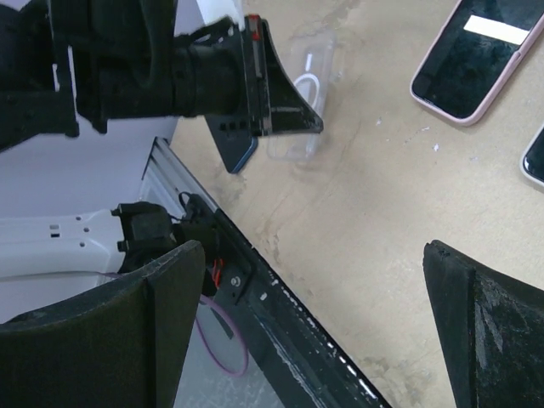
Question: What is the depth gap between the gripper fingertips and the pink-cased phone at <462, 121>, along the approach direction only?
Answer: 17.0cm

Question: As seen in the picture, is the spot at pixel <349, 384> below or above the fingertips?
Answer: Below

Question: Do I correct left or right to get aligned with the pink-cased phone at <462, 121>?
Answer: Right

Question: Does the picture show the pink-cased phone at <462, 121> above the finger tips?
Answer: Yes

